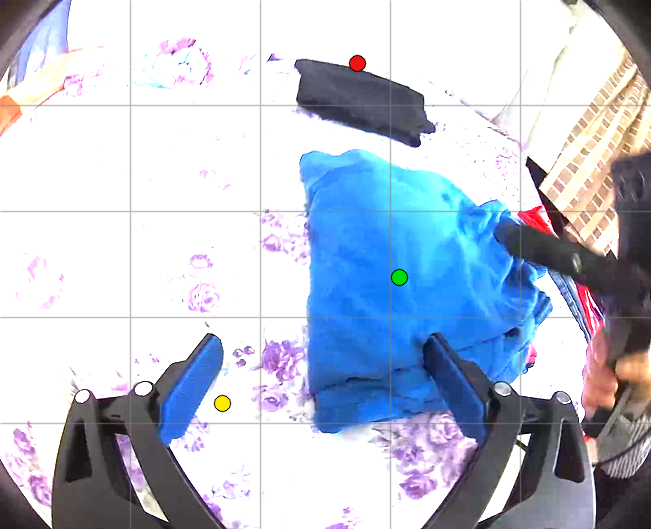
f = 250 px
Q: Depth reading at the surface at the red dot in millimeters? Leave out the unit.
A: 557
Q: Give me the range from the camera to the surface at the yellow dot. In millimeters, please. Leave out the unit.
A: 88
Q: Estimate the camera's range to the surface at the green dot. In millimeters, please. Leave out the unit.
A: 118
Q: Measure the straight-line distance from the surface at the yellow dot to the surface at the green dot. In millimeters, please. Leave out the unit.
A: 99
